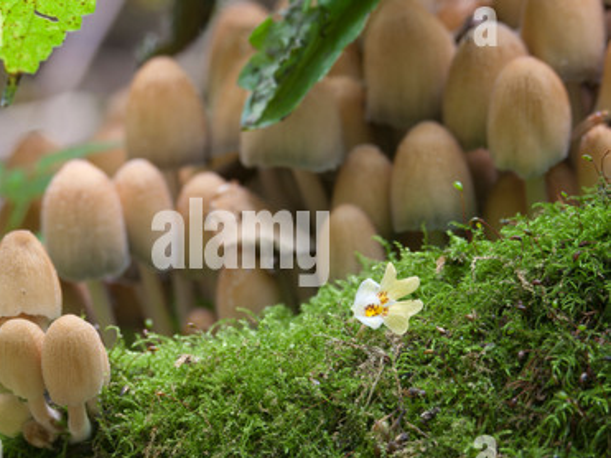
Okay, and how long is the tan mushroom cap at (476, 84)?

1.2in.

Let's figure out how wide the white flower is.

0.6in.

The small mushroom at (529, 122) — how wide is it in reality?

0.8in.

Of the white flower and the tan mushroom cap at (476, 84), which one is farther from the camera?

The tan mushroom cap.

